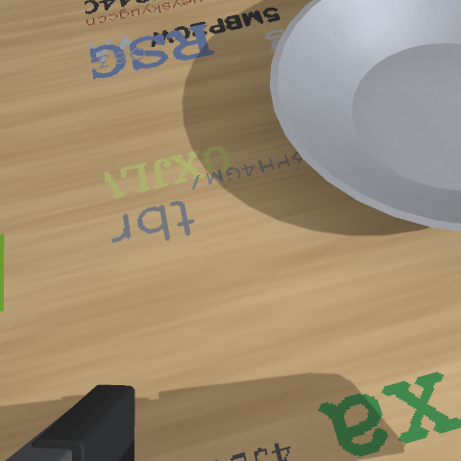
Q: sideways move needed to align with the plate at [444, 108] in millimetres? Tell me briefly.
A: Maybe 48 millimeters right.
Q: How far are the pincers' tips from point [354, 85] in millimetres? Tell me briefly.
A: About 155 millimeters straight-line.
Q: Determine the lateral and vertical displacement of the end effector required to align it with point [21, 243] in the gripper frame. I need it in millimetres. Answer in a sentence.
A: Adjust 115 millimeters left and 40 millimeters up.
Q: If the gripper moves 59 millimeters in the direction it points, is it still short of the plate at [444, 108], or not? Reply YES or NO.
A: YES
